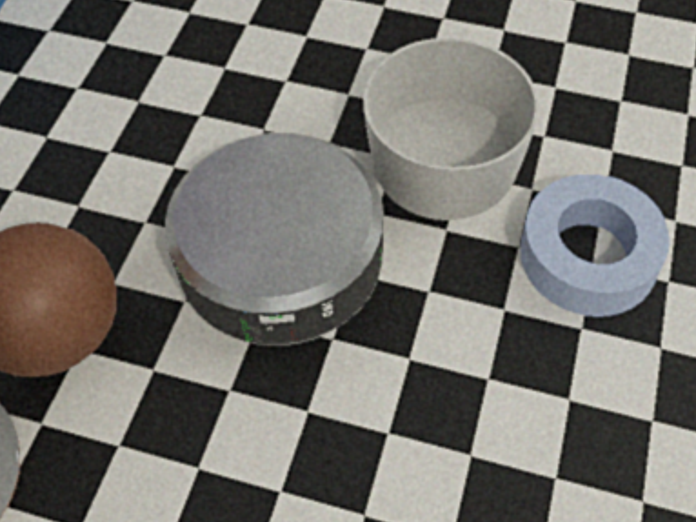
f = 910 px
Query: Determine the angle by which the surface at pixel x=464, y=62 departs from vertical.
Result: 5 deg
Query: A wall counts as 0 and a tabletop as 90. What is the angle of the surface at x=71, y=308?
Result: 34 deg
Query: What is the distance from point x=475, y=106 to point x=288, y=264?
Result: 133mm
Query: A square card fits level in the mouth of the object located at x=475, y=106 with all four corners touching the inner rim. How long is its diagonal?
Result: 70mm
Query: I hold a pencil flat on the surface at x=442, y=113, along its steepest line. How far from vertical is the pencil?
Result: 90 deg
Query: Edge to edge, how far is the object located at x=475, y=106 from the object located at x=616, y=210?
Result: 14mm
